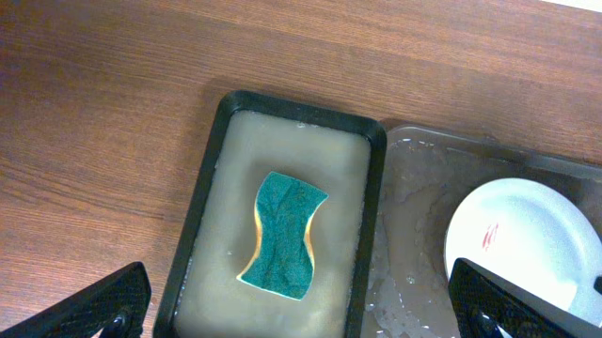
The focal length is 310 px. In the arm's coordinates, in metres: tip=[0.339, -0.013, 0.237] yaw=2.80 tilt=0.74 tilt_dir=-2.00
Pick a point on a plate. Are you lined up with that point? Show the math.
Plate: pixel (521, 231)
Where the gripper would land if it went straight down: (282, 264)
Gap right in the image ≈ 0.285 m
Gap up in the image ≈ 0.038 m
Image right, in the arm's axes = (cos(yaw), sin(yaw)) = (cos(2.80), sin(2.80)) = (-0.942, 0.335)
Image up, in the arm's axes = (-sin(yaw), cos(yaw)) = (-0.335, -0.942)
Move = gap right · image right + gap up · image up = 0.285 · (-0.942, 0.335) + 0.038 · (-0.335, -0.942) = (-0.281, 0.060) m
Goal = tip + move = (0.339, -0.013) + (-0.281, 0.060) = (0.058, 0.047) m
Length of the move = √((-0.281)² + 0.060²) = 0.287 m
Lined up (within 0.02 m)? 0.287 ≥ 0.02, so no
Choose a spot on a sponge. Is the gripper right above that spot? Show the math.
Sponge: pixel (278, 270)
Where the gripper would land if it went straight down: (282, 264)
Gap right in the image ≈ -0.003 m
Gap up in the image ≈ -0.005 m
Image right, in the arm's axes = (cos(yaw), sin(yaw)) = (cos(2.80), sin(2.80)) = (-0.942, 0.335)
Image up, in the arm's axes = (-sin(yaw), cos(yaw)) = (-0.335, -0.942)
Move = gap right · image right + gap up · image up = -0.003 · (-0.942, 0.335) + (-0.005) · (-0.335, -0.942) = (0.005, 0.004) m
Goal = tip + move = (0.339, -0.013) + (0.005, 0.004) = (0.344, -0.009) m
Length of the move = √(0.005² + 0.004²) = 0.006 m
Lined up (within 0.02 m)? 0.006 < 0.02, so yes
